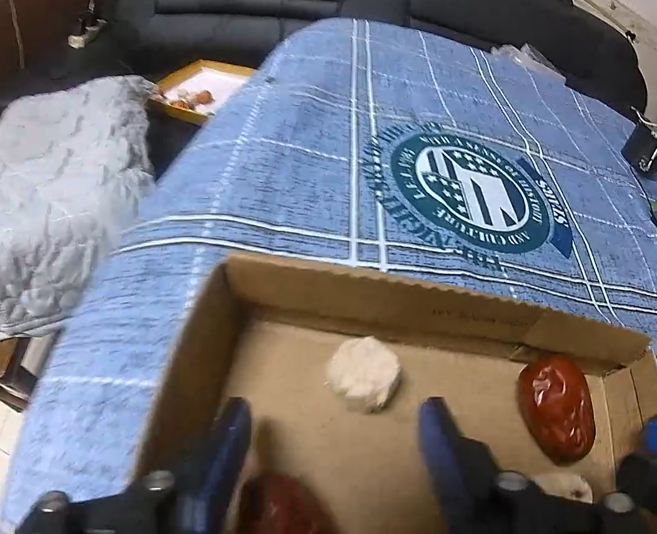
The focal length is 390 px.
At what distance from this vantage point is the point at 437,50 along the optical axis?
1.272 ft

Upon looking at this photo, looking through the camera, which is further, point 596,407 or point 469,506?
point 596,407

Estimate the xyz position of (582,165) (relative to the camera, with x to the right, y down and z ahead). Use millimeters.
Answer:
(235, -102, 294)

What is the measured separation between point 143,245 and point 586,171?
1.171 feet

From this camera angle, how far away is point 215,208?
0.182 m

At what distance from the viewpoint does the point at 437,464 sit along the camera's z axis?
0.274ft

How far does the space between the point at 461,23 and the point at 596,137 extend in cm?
77.9

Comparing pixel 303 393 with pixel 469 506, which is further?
pixel 303 393

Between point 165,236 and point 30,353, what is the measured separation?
465 mm

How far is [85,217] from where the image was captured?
1.337 ft

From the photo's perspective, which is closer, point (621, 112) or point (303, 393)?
point (303, 393)

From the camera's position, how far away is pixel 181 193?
0.190 m

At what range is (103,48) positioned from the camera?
0.933m

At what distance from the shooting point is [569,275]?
0.203 m

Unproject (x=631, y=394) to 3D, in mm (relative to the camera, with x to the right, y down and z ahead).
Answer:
(149, 58, 137)

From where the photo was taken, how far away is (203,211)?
0.593ft

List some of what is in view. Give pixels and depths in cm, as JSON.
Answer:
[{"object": "shallow brown cardboard box", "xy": [401, 291], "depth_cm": 13.3}]

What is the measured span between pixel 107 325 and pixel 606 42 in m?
1.417
